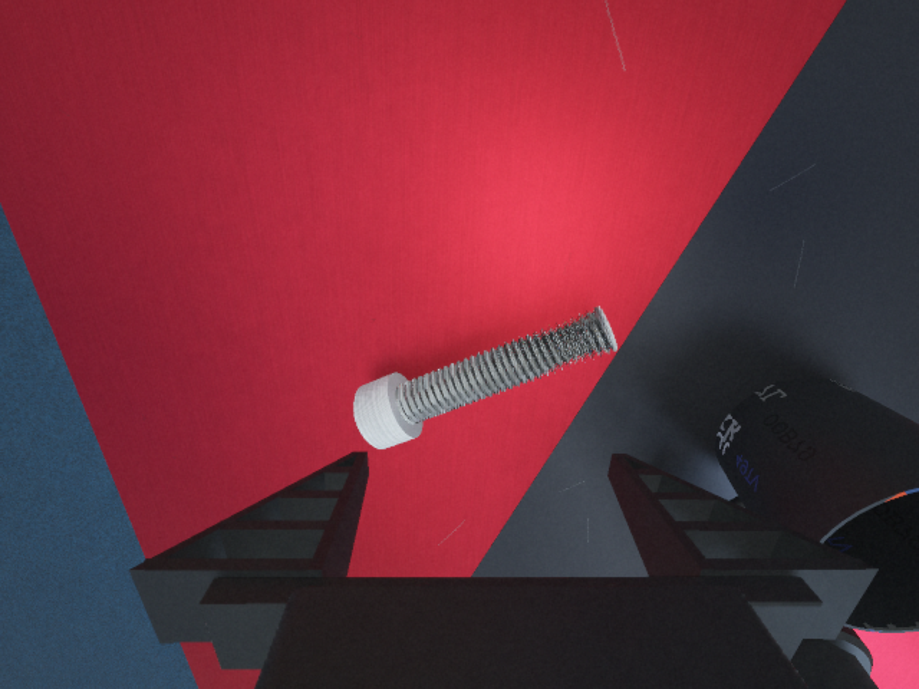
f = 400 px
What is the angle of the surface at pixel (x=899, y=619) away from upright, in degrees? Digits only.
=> 1
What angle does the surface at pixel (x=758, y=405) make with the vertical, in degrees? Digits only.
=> 5
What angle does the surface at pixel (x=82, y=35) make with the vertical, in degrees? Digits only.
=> 90
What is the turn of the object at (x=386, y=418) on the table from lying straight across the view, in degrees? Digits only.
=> 26
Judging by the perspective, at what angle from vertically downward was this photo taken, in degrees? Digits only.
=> 25
